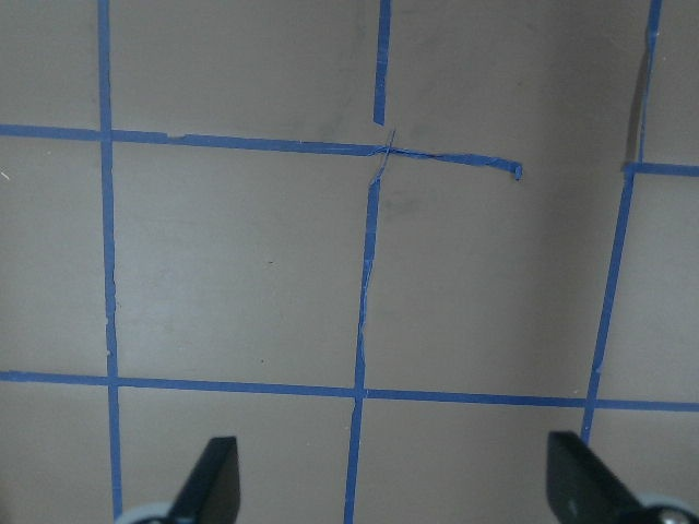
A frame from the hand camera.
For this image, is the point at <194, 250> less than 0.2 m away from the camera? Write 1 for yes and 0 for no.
0
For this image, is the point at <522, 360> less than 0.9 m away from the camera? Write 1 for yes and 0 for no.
1
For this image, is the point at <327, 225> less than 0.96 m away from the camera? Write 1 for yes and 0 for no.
1
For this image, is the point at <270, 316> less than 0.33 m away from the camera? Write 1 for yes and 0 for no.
0
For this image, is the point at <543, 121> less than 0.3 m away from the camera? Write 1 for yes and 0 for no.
0
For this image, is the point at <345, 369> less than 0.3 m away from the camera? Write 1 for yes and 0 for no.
0
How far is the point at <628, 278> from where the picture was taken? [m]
0.491 m
